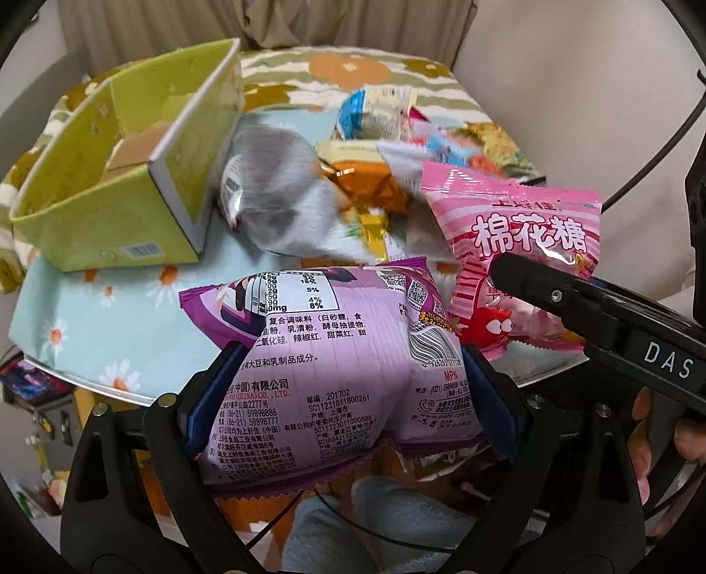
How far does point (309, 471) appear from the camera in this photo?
76 mm

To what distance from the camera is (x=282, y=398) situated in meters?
0.077

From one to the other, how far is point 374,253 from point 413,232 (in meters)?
0.069

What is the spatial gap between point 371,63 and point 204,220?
96.7 centimetres

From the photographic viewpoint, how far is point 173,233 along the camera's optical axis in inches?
7.70

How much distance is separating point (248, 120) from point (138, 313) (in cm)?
31.2

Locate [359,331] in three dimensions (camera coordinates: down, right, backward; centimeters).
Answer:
(2.1, 0.3, -9.5)

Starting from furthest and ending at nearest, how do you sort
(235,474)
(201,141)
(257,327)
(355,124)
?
1. (355,124)
2. (201,141)
3. (257,327)
4. (235,474)

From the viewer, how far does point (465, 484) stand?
2.384ft

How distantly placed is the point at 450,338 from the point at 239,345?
0.085 m

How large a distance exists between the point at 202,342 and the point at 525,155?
39.77 inches

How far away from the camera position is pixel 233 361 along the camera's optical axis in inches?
3.55

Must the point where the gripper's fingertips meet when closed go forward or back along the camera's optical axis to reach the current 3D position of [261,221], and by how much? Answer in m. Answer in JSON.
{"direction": "forward", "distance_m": 0.077}

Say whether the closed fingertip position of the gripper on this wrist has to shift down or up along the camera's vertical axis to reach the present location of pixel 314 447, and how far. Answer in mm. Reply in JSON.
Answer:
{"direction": "down", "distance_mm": 23}

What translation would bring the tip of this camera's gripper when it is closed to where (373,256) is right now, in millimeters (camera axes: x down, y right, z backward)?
(-48, 16, -84)

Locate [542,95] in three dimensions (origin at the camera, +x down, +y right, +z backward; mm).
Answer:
(-578, 619, -577)

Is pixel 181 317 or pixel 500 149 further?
pixel 500 149

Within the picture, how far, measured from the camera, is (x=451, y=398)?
9.0cm

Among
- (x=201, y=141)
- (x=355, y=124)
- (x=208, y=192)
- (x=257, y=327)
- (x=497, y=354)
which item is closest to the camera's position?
(x=257, y=327)

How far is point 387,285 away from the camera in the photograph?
0.382 ft

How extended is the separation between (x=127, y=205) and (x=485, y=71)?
1272mm

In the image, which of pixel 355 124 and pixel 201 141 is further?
pixel 355 124

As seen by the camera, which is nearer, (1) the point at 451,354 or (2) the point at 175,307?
(1) the point at 451,354

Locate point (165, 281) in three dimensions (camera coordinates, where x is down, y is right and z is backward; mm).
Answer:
(9, -189, -227)

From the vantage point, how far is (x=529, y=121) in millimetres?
677

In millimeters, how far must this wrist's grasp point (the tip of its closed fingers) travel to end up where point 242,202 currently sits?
142

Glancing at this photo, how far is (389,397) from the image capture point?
0.287 feet
